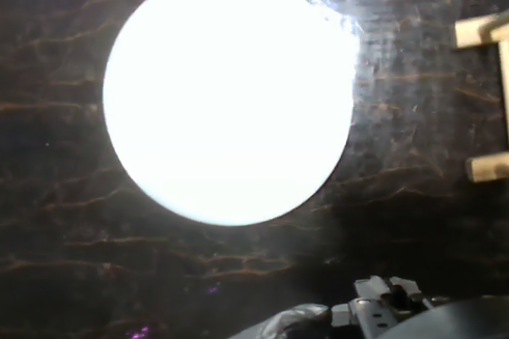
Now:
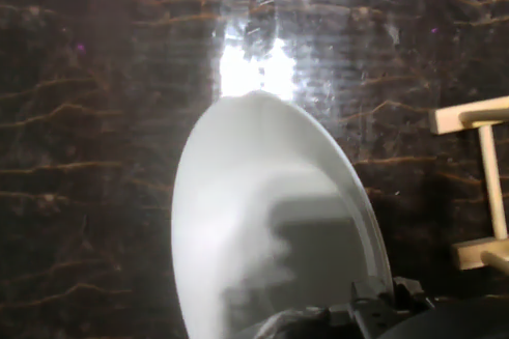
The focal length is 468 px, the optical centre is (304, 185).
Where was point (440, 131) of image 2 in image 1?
[459, 44]
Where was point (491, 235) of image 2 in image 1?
[507, 149]
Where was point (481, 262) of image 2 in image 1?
[494, 174]
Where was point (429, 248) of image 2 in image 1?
[445, 163]
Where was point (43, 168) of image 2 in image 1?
[88, 80]
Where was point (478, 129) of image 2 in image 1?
[498, 43]
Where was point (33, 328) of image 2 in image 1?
[80, 226]
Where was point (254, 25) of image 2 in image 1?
out of view
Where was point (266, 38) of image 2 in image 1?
out of view
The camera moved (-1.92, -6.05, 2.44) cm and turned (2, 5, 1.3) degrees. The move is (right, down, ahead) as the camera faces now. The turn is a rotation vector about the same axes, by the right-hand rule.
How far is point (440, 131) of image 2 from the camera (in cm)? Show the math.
In image 1: (459, 44)
Lens distortion: small
Without the rotation = (459, 44) rotated by (-2, -5, -1.3) degrees = (411, 62)
Disparity in y = 62 − 131 = -69 px
Pixels from centre = 62 − 185 = -123 px
Depth = (focal length × move down − pixels from centre × move ahead) / disparity = (468 × (-6.05) − (-123) × 2.44) / (-69) = (-2831.4 − (-300.12)) / (-69) = -2531.28 / (-69) = 36.7 cm
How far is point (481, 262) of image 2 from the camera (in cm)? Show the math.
In image 1: (494, 174)
Lens distortion: small
Without the rotation = (494, 174) rotated by (-2, -5, -1.3) degrees = (448, 187)
Disparity in y = 187 − 262 = -75 px
Pixels from centre = 187 − 185 = 2 px
Depth = (focal length × move down − pixels from centre × move ahead) / disparity = (468 × (-6.05) − 2 × 2.44) / (-75) = (-2831.4 − 4.88) / (-75) = -2836.28 / (-75) = 37.8 cm
